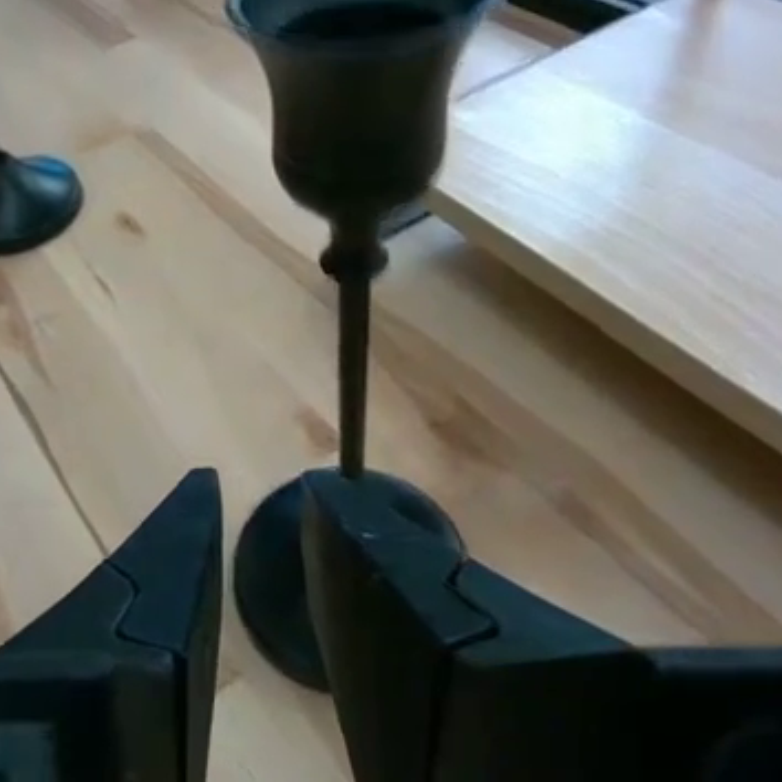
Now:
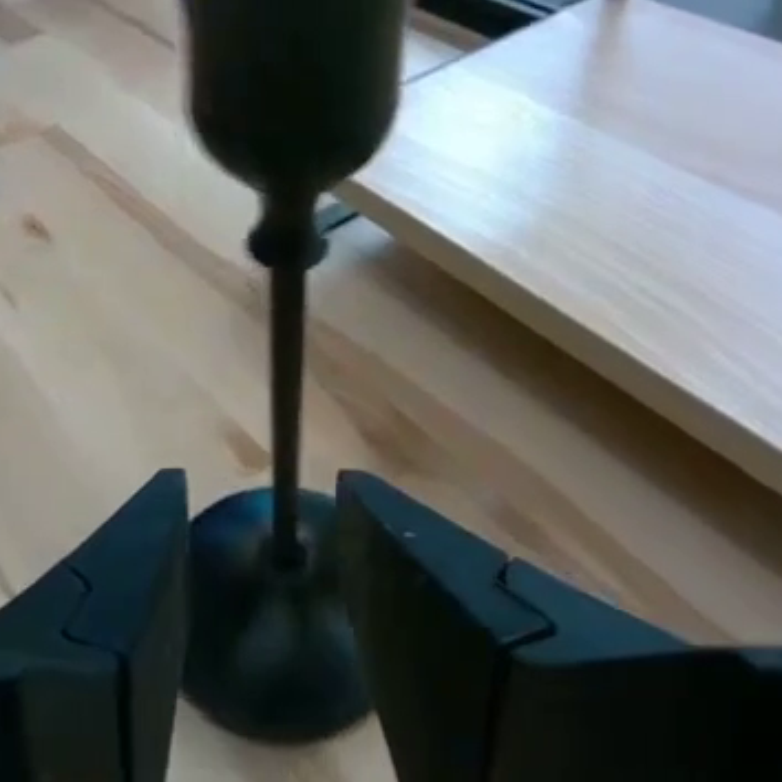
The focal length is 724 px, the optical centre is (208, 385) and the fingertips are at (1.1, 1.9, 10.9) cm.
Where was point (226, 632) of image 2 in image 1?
[290, 595]
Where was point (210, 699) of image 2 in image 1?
[282, 653]
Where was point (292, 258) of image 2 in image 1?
[358, 273]
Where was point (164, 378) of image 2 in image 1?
[245, 366]
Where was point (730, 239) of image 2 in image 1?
out of view
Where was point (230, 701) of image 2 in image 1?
[298, 653]
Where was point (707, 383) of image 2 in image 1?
[771, 385]
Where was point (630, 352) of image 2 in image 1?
[694, 354]
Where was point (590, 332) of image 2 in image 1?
[655, 334]
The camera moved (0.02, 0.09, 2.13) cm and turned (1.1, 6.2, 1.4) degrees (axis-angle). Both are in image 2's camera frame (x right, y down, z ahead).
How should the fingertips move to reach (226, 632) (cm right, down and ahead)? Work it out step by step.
Match in image 1: (290, 595)
Lens distortion: small
Corrected for the turn = (290, 595) rotated by (-1.1, -6.2, -1.4) degrees = (217, 608)
Disparity in y = 608 - 632 = -24 px
Pixels from centre = 608 - 385 = 223 px
Depth = (focal length * move down - pixels from centre * move ahead) / disparity = (724 * 0.09 - 223 * 2.13) / (-24) = (65.16 - 474.99) / (-24) = -409.83 / (-24) = 17.1 cm
Right of the camera = (x - centre x) * depth / focal length = (226 - 208) * 17.1 / 724 = 0.4 cm
Down from the camera = (y - centre y) * depth / focal length = (632 - 385) * 17.1 / 724 = 5.8 cm
Offset = (right, down, depth) - fingertips = (0.4, 5.8, 17.1) - (1.1, 1.9, 10.9) = (-0.7, 3.9, 6.2) cm
Between the fingers? no
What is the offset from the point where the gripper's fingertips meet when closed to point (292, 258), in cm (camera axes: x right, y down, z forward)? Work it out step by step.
Match in image 1: (358, 273)
Lens distortion: small
Corrected for the turn = (358, 273) rotated by (-1.1, -6.2, -1.4) degrees = (275, 286)
Disparity in y = 286 - 258 = 28 px
Pixels from centre = 286 - 385 = -99 px
Depth = (focal length * move down - pixels from centre * move ahead) / disparity = (724 * 0.09 - (-99) * 2.13) / 28 = (65.16 - (-210.87)) / 28 = 276.03 / 28 = 9.9 cm
Right of the camera = (x - centre x) * depth / focal length = (292 - 208) * 9.9 / 724 = 1.1 cm
Down from the camera = (y - centre y) * depth / focal length = (258 - 385) * 9.9 / 724 = -1.7 cm
Offset = (right, down, depth) - fingertips = (1.1, -1.7, 9.9) - (1.1, 1.9, 10.9) = (0.0, -3.6, -1.0) cm
Between the fingers? no
